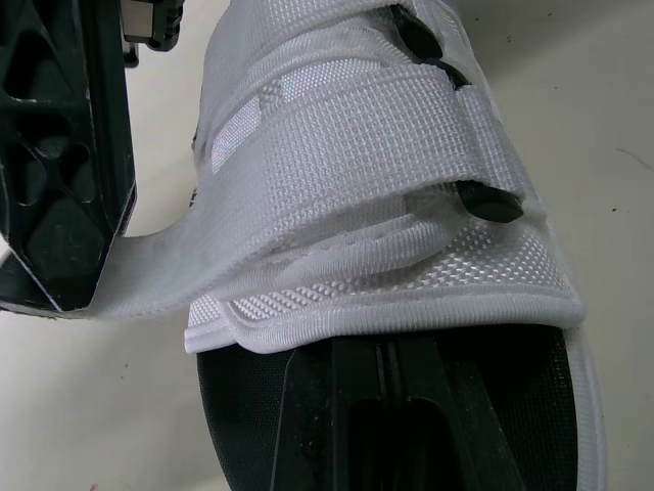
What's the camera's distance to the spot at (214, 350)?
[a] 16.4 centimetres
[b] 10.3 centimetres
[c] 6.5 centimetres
b
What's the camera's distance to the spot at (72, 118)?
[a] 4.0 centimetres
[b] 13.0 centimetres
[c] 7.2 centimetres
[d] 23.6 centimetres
c
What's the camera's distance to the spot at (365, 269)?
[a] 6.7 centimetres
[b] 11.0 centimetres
a
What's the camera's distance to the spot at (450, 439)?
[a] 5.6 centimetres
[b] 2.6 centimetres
a
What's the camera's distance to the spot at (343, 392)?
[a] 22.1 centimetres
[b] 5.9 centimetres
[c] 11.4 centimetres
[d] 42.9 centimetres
b
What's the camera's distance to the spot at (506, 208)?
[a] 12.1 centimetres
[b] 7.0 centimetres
b
